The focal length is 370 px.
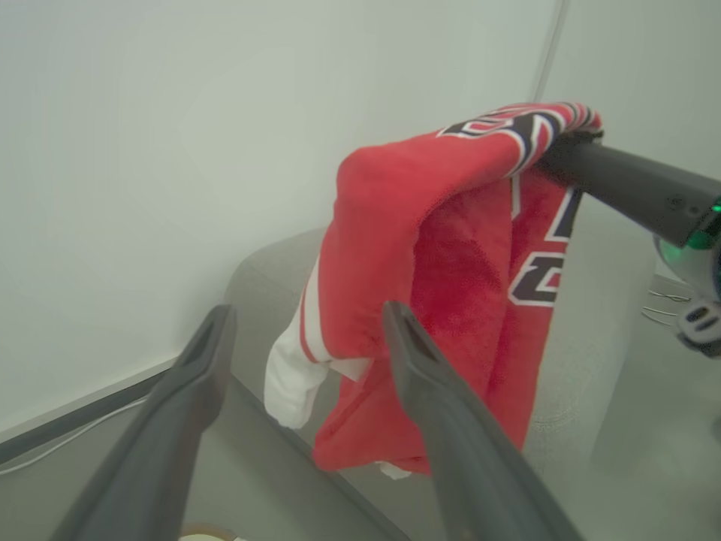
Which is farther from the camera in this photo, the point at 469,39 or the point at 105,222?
the point at 469,39

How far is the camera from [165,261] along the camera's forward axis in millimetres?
661

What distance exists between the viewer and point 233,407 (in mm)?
742

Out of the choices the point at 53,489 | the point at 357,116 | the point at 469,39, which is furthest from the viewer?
the point at 469,39

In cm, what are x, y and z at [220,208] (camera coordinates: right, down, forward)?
(-27.5, -12.4, 71.1)

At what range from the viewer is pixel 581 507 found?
24.62 inches

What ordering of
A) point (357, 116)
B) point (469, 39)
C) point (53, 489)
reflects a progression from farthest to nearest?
1. point (469, 39)
2. point (357, 116)
3. point (53, 489)

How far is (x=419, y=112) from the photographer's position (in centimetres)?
108.4

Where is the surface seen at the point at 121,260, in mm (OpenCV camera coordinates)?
(-411, -19, 593)

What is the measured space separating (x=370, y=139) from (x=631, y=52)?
0.806 m

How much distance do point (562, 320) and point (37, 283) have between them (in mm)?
763

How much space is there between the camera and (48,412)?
576 millimetres

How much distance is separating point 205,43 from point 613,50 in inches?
45.65

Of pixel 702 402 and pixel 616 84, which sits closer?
pixel 702 402

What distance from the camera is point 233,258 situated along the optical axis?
30.89 inches

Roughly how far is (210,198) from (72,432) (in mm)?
518

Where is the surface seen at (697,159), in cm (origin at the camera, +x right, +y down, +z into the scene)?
(95.3, -31.4, 111.2)

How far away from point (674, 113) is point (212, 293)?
1.326m

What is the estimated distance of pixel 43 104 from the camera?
1.423 feet

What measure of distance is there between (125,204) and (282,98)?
0.358 meters

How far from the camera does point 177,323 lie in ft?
2.418

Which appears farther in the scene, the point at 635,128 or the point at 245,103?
the point at 635,128

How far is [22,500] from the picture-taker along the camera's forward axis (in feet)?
1.600
